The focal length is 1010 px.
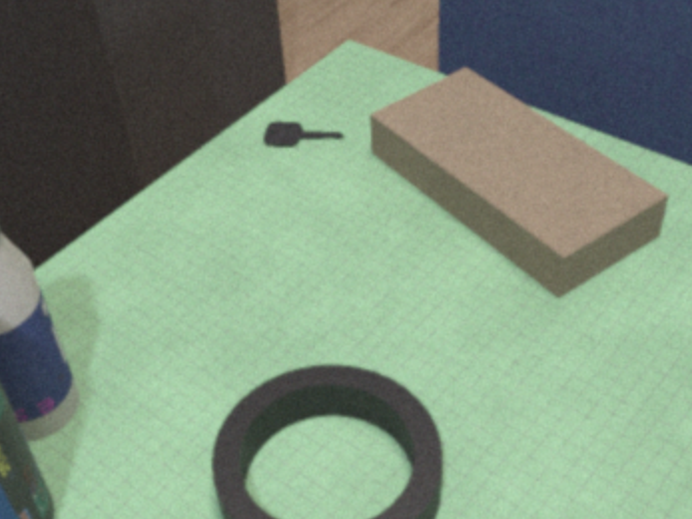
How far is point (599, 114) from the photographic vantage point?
30.95 inches

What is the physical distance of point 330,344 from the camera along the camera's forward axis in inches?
20.23

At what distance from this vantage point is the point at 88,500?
45.3cm

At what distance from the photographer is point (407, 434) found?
1.469 ft

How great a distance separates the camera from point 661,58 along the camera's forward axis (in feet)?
2.375

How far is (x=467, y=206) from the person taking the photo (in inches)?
22.06

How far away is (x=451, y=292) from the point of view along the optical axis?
0.536 meters
